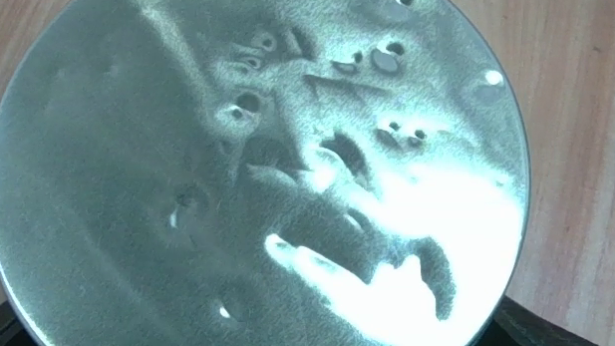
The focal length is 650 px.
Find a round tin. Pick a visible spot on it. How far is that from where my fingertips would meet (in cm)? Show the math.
Where the fingertips would meet: pixel (267, 283), depth ~ 14.9 cm
Round tin: pixel (256, 187), depth ~ 9.2 cm
Forward = object depth - fingertip depth = 9.2 - 14.9 = -5.7 cm
Right of the fingertips ~ -0.1 cm
Down from the fingertips ~ -2.1 cm
Total distance = sqrt(forward**2 + right**2 + down**2) = sqrt((-5.7)**2 + (-0.1)**2 + (-2.1)**2) = 6.1 cm
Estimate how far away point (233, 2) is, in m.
0.11
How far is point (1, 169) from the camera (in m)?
0.10
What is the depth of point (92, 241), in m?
0.09
